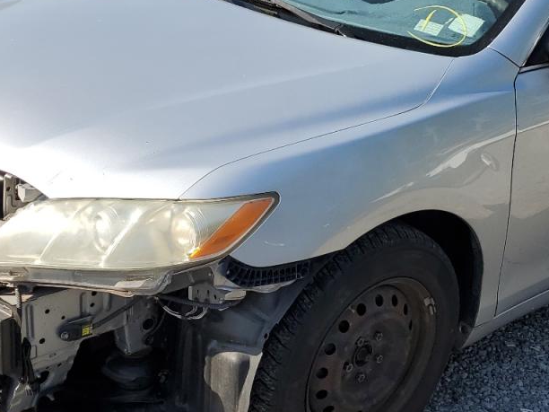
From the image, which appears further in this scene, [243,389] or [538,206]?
[538,206]

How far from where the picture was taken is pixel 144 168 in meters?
2.15

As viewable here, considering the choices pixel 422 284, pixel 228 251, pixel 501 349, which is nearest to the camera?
pixel 228 251

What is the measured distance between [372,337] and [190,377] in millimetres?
537

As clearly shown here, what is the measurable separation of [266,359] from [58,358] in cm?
51

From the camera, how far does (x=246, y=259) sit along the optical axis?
2.16 meters

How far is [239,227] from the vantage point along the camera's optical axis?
2.14 metres

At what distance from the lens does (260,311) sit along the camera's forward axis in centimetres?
229

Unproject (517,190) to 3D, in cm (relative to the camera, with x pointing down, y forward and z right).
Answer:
(-5, 275, 74)

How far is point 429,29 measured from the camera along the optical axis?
2.81 m

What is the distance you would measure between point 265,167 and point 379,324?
0.67 m

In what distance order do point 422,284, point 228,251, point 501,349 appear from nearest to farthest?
point 228,251 → point 422,284 → point 501,349

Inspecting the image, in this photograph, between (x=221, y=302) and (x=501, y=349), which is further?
(x=501, y=349)

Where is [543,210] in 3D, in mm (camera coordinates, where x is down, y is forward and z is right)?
(14, 2877, 854)

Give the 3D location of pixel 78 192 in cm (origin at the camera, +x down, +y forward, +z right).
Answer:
(-3, 214, -45)

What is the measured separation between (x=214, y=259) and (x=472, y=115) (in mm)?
910

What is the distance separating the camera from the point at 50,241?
2130 mm

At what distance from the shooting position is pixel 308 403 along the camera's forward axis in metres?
2.51

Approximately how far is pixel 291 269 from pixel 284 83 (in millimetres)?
527

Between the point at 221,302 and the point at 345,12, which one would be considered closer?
the point at 221,302

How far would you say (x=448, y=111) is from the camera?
252 cm

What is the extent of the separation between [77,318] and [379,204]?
0.80 meters

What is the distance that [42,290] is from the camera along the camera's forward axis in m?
2.16
